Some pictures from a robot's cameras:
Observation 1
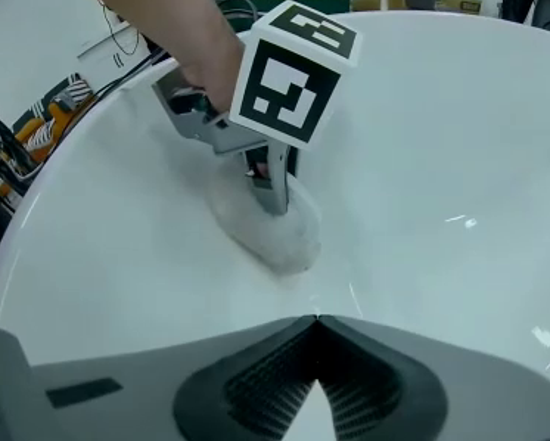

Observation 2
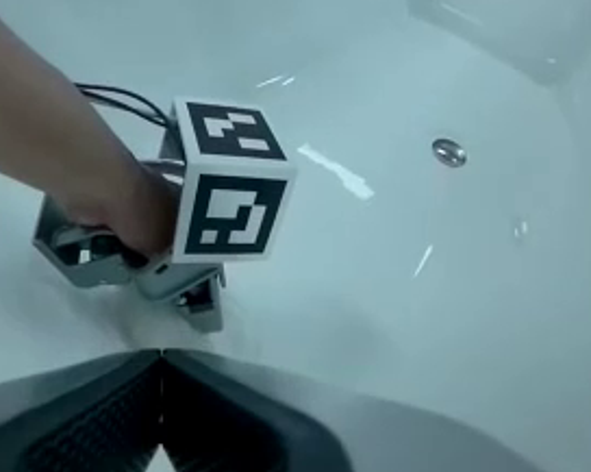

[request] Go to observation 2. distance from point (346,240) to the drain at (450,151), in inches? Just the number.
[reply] 11.3
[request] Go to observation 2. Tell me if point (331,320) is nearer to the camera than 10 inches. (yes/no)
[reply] no
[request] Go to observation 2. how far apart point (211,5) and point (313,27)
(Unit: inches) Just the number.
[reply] 10.4
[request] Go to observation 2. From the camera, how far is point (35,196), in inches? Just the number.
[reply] 13.0
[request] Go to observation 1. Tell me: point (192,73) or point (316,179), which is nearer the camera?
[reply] point (192,73)
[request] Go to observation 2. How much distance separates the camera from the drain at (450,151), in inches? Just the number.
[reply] 23.5
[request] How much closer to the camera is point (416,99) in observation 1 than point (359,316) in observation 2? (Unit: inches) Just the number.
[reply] 6.3
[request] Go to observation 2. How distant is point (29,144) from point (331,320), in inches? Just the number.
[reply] 14.5
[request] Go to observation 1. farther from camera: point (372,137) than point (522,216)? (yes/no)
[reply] no
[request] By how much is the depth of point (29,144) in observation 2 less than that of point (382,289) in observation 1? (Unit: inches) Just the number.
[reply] 11.4
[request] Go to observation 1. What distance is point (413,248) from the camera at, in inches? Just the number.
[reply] 16.6
